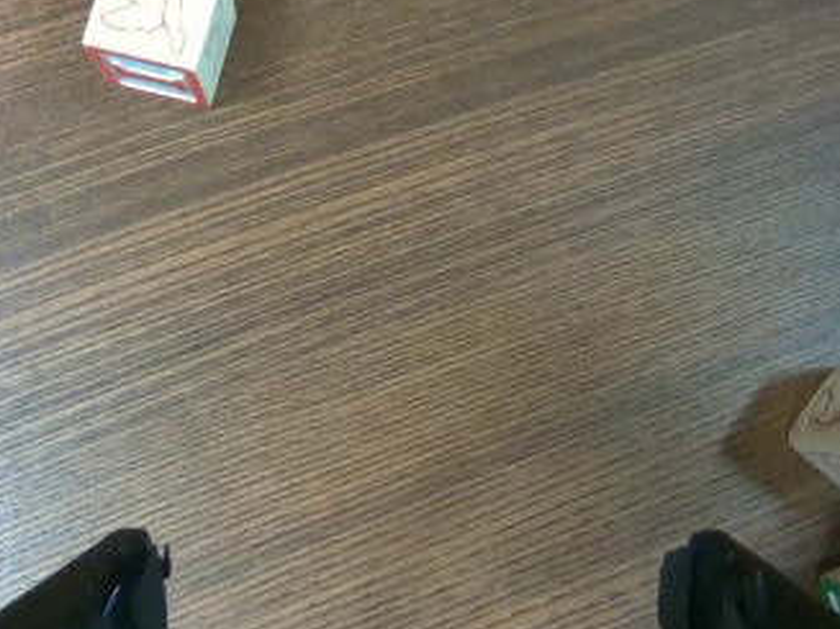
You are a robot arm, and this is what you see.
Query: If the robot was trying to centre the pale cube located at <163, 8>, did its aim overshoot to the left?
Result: no
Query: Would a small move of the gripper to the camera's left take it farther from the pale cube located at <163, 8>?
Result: no
